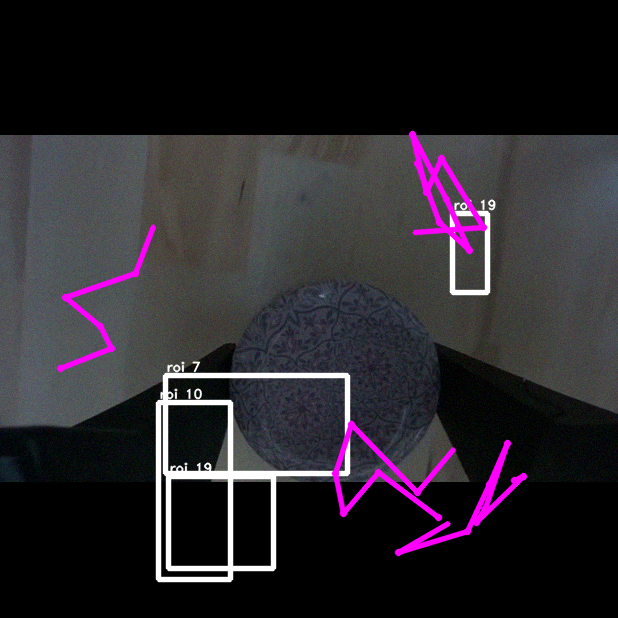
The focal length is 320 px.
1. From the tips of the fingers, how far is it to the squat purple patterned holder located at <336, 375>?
Looks like 1.9 centimeters.
